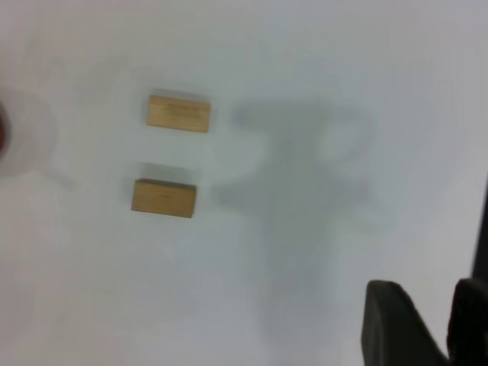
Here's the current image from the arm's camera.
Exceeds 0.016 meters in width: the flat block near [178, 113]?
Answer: Yes.
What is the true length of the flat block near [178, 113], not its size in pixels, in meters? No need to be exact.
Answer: 0.06 meters.
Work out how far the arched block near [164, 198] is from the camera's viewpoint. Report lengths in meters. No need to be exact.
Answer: 0.47 meters.
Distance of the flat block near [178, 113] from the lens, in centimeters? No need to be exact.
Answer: 48 centimeters.
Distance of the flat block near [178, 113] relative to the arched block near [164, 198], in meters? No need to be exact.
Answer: 0.09 meters.
